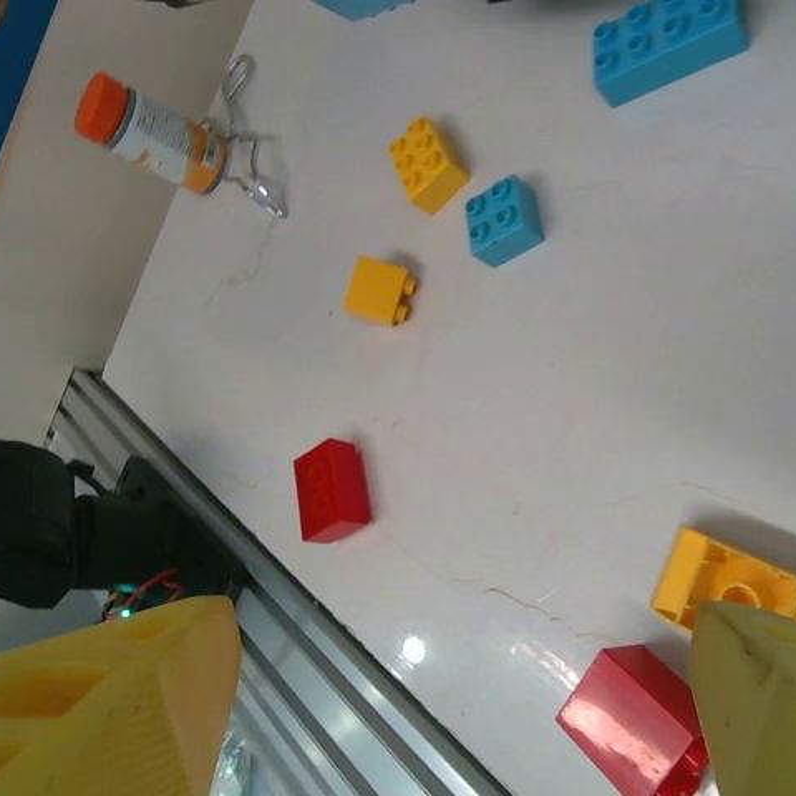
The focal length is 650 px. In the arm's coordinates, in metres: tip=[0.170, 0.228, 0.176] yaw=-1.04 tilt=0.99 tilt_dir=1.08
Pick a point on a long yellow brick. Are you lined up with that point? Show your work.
Long yellow brick: at (758, 584)
Spot straight below the gripper: (773, 624)
Gap right in the image: about 0.002 m
Gap up in the image: about 0.013 m
Image right, in the arm's axes = (cos(yaw), sin(yaw)) = (cos(-1.04), sin(-1.04)) = (0.506, -0.862)
Image up, in the arm's axes = (-sin(yaw), cos(yaw)) = (0.862, 0.506)
Move = gap right * image right + gap up * image up = 0.002 * (0.506, -0.862) + 0.013 * (0.862, 0.506) = (0.012, 0.005) m
New position = tip + move = (0.170, 0.228) + (0.012, 0.005) = (0.182, 0.233) m
Length of the move = sqrt(0.012^2 + 0.005^2) = 0.013 m
Lined up (within 0.02 m)? 0.013 < 0.02, so yes
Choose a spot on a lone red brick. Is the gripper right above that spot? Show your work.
Lone red brick: at (330, 488)
Spot straight below the gripper: (773, 624)
Gap right in the image: about -0.204 m
Gap up in the image: about 0.067 m
Image right, in the arm's axes = (cos(yaw), sin(yaw)) = (cos(-1.04), sin(-1.04)) = (0.506, -0.862)
Image up, in the arm's axes = (-sin(yaw), cos(yaw)) = (0.862, 0.506)
Move = gap right * image right + gap up * image up = -0.204 * (0.506, -0.862) + 0.067 * (0.862, 0.506) = (-0.045, 0.210) m
New position = tip + move = (0.170, 0.228) + (-0.045, 0.210) = (0.125, 0.438) m
Length of the move = sqrt((-0.045)^2 + 0.210^2) = 0.215 m
Lined up (within 0.02 m)? 0.215 >= 0.02, so no
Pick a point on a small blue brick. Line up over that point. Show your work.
Small blue brick: at (504, 221)
Spot straight below the gripper: (773, 624)
Gap right in the image: about -0.088 m
Gap up in the image: about 0.180 m
Image right, in the arm's axes = (cos(yaw), sin(yaw)) = (cos(-1.04), sin(-1.04)) = (0.506, -0.862)
Image up, in the arm's axes = (-sin(yaw), cos(yaw)) = (0.862, 0.506)
Move = gap right * image right + gap up * image up = -0.088 * (0.506, -0.862) + 0.180 * (0.862, 0.506) = (0.111, 0.167) m
New position = tip + move = (0.170, 0.228) + (0.111, 0.167) = (0.281, 0.395) m
Length of the move = sqrt(0.111^2 + 0.167^2) = 0.201 m
Already lined up (within 0.02 m)? 0.201 >= 0.02, so no
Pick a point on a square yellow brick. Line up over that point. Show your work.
Square yellow brick: at (428, 163)
Spot straight below the gripper: (773, 624)
Gap right in the image: about -0.138 m
Gap up in the image: about 0.240 m
Image right, in the arm's axes = (cos(yaw), sin(yaw)) = (cos(-1.04), sin(-1.04)) = (0.506, -0.862)
Image up, in the arm's axes = (-sin(yaw), cos(yaw)) = (0.862, 0.506)
Move = gap right * image right + gap up * image up = -0.138 * (0.506, -0.862) + 0.240 * (0.862, 0.506) = (0.137, 0.240) m
New position = tip + move = (0.170, 0.228) + (0.137, 0.240) = (0.307, 0.468) m
Length of the move = sqrt(0.137^2 + 0.240^2) = 0.276 m
Already lined up (within 0.02 m)? 0.276 >= 0.02, so no
